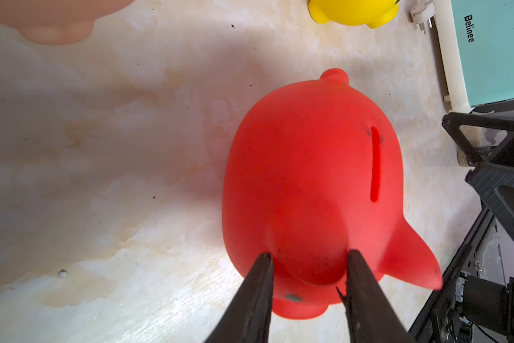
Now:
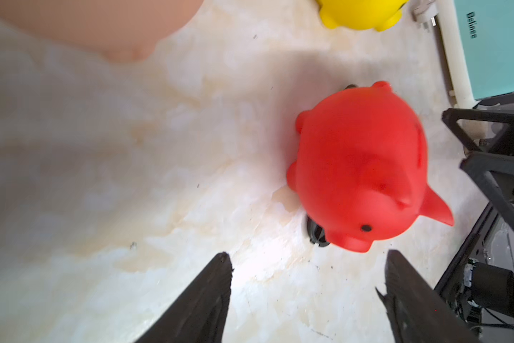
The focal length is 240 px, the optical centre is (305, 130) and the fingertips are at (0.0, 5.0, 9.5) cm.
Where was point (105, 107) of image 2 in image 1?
[33, 98]
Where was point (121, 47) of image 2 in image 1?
[41, 19]
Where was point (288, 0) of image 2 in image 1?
out of view
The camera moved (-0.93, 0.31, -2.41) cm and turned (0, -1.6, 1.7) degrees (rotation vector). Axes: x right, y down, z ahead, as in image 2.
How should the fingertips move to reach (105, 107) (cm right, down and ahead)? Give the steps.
Same point in image 1: (33, 98)
Lens distortion: small
Corrected for the turn = (33, 98) rotated by (0, 1.6, -1.7) degrees = (47, 107)
Shift in x = 47 − 105 = -58 px
Pixels from centre = 47 − 305 = -258 px
Depth = (focal length × move right − pixels from centre × move ahead) / shift = (240 × (-0.93) − (-258) × (-2.41)) / (-58) = (-223.2 − 621.78) / (-58) = -844.98 / (-58) = 14.6 cm
Right of the camera = (x − centre x) × depth / focal length = (105 − 305) × 14.6 / 240 = -12.2 cm
Down from the camera = (y − centre y) × depth / focal length = (107 − 130) × 14.6 / 240 = -1.4 cm
From the fingertips = (right, down, depth) − fingertips = (-12.2, -1.4, 14.6) − (0.0, 5.0, 9.5) = (-12.2, -6.4, 5.1) cm
Between the fingers? no
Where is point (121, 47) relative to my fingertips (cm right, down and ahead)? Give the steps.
Same point in image 1: (41, 19)
Lens distortion: small
Corrected for the turn = (41, 19) rotated by (0, 1.6, -1.7) degrees = (52, 30)
Shift in x = 52 − 121 = -69 px
Pixels from centre = 52 − 305 = -253 px
Depth = (focal length × move right − pixels from centre × move ahead) / shift = (240 × (-0.93) − (-253) × (-2.41)) / (-69) = (-223.2 − 609.73) / (-69) = -832.93 / (-69) = 12.1 cm
Right of the camera ≈ -9.3 cm
Down from the camera ≈ -3.9 cm
From the fingertips = (right, down, depth) − fingertips = (-9.3, -3.9, 12.1) − (0.0, 5.0, 9.5) = (-9.3, -8.9, 2.6) cm
Between the fingers? no
